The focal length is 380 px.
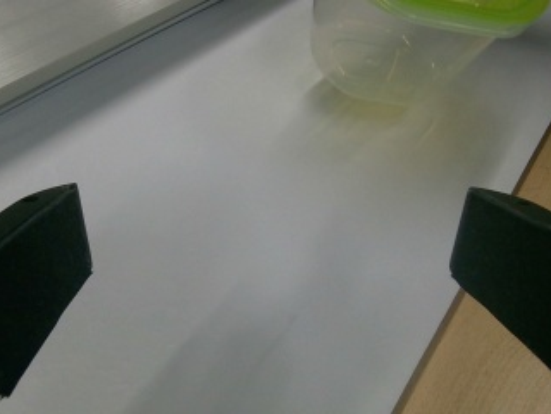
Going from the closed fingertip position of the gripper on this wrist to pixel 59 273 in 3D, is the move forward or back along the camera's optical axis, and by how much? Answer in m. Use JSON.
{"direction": "back", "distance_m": 0.035}

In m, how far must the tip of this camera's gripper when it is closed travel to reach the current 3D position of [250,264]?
0.056

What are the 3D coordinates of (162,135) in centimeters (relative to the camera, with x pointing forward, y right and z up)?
(20.8, -6.4, 4.1)

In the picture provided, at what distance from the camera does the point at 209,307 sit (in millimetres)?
148

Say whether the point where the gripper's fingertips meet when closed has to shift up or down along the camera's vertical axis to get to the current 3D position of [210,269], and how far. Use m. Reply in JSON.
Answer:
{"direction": "down", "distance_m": 0.025}

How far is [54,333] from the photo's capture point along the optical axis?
136mm

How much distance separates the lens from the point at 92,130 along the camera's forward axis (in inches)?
8.16

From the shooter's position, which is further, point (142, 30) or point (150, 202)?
point (142, 30)

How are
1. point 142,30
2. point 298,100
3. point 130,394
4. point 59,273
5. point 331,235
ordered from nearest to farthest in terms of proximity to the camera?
point 59,273
point 130,394
point 331,235
point 298,100
point 142,30

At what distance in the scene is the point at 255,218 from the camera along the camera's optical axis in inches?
6.97

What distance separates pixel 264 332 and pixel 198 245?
0.157 feet

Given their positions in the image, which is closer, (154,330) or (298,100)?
(154,330)

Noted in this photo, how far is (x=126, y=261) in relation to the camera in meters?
0.157

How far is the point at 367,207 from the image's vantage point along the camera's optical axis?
7.33 inches

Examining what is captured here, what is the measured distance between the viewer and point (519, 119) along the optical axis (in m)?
0.237

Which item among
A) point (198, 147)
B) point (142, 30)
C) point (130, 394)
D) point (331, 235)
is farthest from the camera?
point (142, 30)

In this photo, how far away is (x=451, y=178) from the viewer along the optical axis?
203 millimetres

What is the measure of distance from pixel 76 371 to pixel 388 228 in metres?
0.143

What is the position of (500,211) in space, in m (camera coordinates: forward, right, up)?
(0.077, 0.044, -0.001)

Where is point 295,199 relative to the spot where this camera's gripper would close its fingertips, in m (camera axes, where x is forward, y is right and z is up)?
(0.074, 0.009, 0.006)

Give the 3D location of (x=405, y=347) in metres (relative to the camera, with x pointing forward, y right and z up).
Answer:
(0.145, 0.049, -0.053)

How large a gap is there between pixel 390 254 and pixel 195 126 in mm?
126

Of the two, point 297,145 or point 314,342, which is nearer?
point 314,342

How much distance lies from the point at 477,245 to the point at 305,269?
8.7 centimetres

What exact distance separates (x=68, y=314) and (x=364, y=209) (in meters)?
0.139

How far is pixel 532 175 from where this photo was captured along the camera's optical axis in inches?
8.26

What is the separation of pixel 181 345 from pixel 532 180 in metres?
0.196
